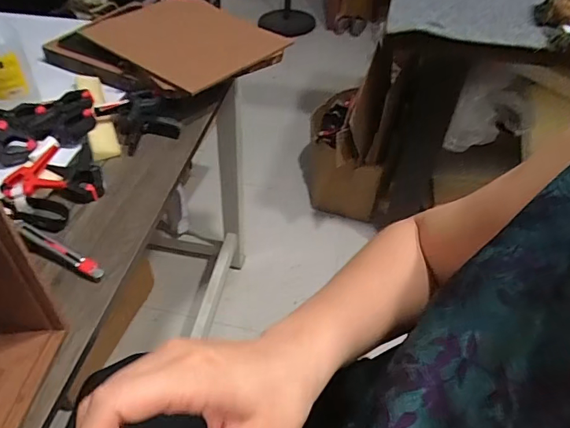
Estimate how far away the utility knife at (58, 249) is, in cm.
52.2
